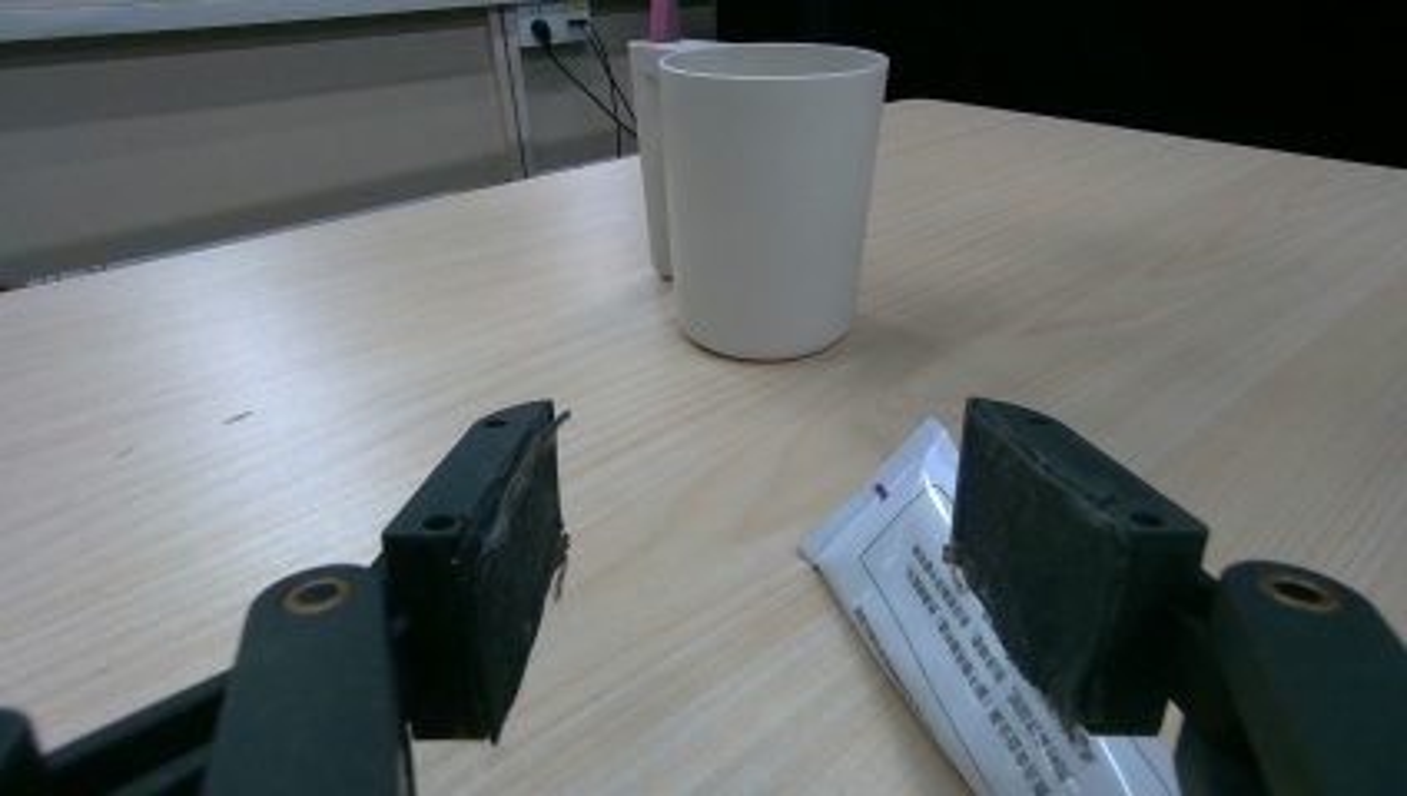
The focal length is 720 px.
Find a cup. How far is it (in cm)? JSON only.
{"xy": [768, 107], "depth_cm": 20.4}
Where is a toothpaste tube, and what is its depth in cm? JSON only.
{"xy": [920, 621], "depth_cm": 13.5}
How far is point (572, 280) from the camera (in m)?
0.325
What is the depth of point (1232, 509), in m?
0.184
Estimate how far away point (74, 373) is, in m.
0.264
